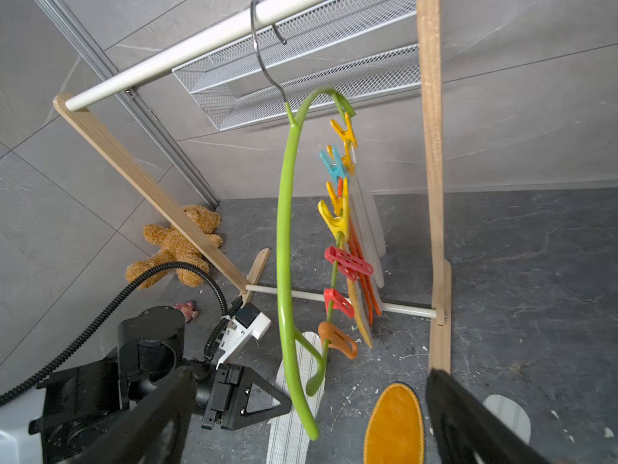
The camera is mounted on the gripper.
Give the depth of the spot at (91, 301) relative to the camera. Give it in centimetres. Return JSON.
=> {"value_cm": 66.7}
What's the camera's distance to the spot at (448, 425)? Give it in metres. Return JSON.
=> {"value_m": 0.081}
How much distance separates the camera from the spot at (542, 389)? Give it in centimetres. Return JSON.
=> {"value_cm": 34.5}
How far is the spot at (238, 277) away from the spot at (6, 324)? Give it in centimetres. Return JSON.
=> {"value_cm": 47.0}
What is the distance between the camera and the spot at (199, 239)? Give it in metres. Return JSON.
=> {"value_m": 0.511}
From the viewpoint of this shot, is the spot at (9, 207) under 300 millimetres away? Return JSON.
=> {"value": false}
